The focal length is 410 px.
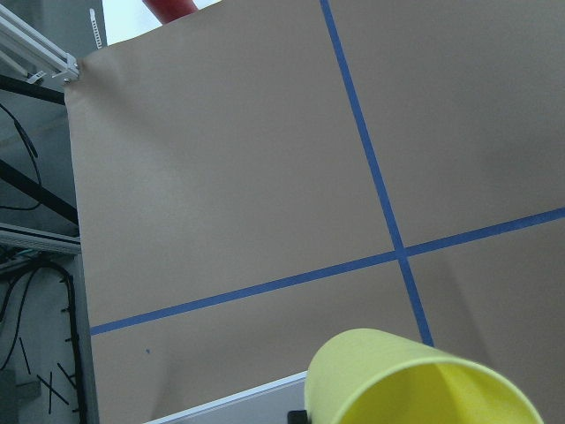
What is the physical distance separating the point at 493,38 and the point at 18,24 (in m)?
0.564

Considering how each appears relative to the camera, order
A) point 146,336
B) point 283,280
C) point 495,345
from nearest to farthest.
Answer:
1. point 495,345
2. point 283,280
3. point 146,336

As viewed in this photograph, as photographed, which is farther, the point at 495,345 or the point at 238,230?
the point at 238,230

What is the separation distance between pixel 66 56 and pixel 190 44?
7.08 inches

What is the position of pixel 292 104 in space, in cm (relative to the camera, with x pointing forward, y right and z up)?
(50.8, 1.2, 13.6)

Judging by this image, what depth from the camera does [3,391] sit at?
1238mm

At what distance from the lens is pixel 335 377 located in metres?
0.164

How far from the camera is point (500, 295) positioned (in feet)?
1.326

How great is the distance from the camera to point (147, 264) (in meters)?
0.517

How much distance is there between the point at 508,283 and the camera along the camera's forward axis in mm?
405

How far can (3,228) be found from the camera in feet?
3.696

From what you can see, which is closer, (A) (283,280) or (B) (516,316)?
(B) (516,316)

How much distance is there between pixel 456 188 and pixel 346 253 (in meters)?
0.135

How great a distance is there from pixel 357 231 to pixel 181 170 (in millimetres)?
239

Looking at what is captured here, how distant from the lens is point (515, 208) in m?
0.416

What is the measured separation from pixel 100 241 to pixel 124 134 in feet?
0.490

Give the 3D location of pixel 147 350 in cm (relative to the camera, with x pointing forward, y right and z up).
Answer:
(49.4, -16.2, -16.3)

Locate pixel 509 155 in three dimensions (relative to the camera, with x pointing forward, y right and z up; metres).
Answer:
(0.428, 0.237, 0.062)

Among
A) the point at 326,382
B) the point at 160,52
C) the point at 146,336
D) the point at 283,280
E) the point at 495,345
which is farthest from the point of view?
the point at 160,52

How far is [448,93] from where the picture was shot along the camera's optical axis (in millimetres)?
459

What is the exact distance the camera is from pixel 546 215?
0.407 metres

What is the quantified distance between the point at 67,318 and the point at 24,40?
1.105m

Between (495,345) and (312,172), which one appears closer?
(495,345)
